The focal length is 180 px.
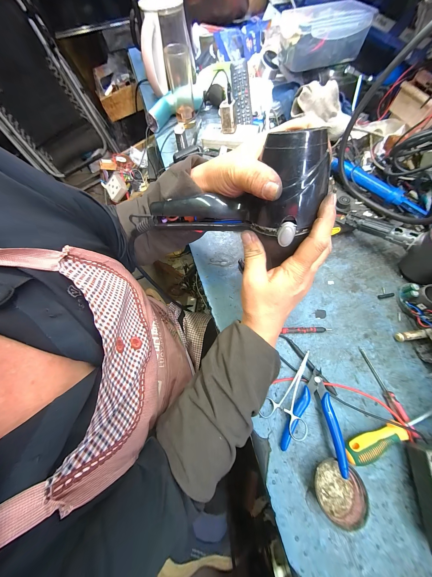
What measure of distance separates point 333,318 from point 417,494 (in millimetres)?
233

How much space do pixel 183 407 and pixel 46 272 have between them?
22.5 cm

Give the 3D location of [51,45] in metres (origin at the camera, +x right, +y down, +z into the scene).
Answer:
(-1.036, -1.528, 1.159)

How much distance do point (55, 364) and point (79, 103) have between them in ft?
6.583

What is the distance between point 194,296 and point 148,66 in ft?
3.240

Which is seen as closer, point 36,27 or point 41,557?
point 41,557

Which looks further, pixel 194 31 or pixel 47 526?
pixel 194 31

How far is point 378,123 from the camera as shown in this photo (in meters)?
0.501

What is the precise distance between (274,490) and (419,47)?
93.0cm

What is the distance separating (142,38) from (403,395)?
1044 mm

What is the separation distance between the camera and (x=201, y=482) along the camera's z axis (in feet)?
0.704

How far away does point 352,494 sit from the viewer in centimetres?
24.0

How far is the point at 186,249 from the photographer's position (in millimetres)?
1188

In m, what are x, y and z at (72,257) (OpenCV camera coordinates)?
(-0.157, -0.034, 0.202)

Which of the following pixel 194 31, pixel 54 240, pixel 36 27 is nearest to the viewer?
pixel 54 240

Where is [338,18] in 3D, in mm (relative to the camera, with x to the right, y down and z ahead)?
(298, -655, 448)

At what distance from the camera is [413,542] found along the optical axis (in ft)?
0.742

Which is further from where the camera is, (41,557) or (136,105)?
(136,105)

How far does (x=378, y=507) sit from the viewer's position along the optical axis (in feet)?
0.784

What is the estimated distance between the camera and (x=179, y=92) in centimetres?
57.4

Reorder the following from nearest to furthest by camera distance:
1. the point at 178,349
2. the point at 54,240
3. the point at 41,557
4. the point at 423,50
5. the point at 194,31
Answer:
the point at 41,557, the point at 54,240, the point at 178,349, the point at 423,50, the point at 194,31

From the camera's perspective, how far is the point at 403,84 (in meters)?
0.442

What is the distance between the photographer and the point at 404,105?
46.6 cm
